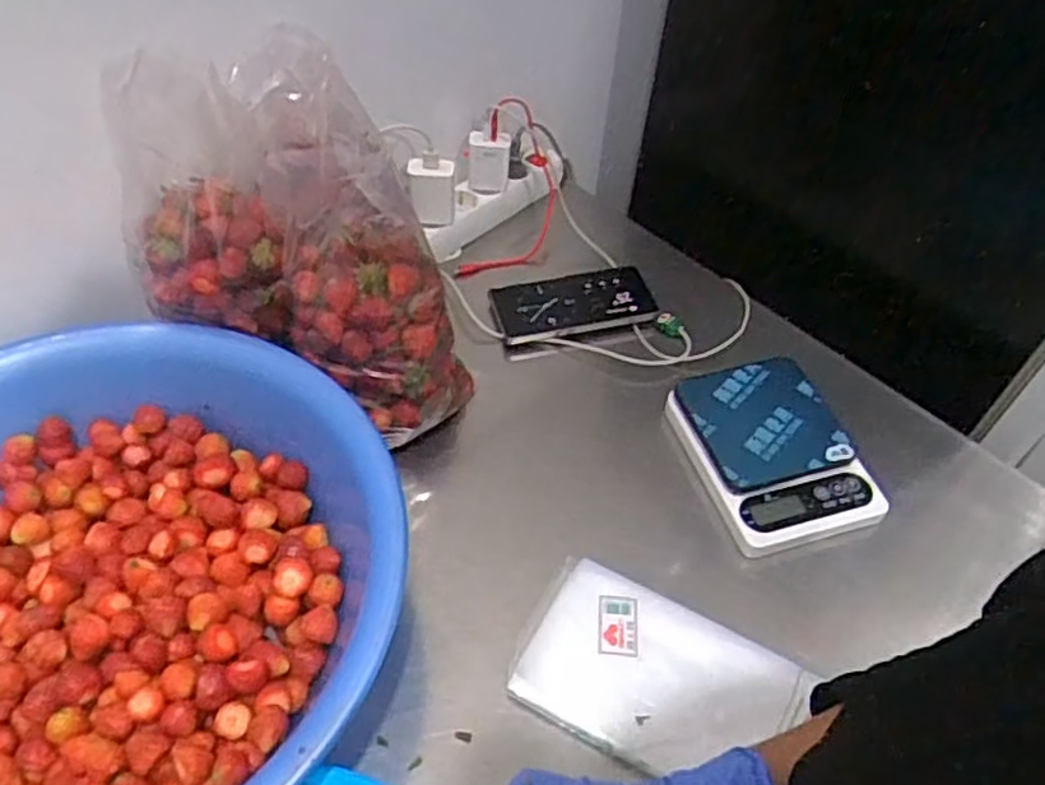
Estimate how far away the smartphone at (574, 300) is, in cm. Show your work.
Edge pixels: (492, 318), (651, 292)
True size across the line of sight ≈ 16.8 cm
Size in the image = √((651 - 492)² + (318 - 292)²) = 161 px
Focal length ≈ 810 px
Depth = focal length × true size / size in the image = 810 × 16.8 / 161 = 84.5 cm
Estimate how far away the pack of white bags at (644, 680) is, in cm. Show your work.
Edge pixels: (548, 584), (809, 716)
True size across the line of sight ≈ 21.2 cm
Size in the image = √((809 - 548)² + (716 - 584)²) = 292 px
Depth = focal length × true size / size in the image = 810 × 21.2 / 292 = 58.8 cm
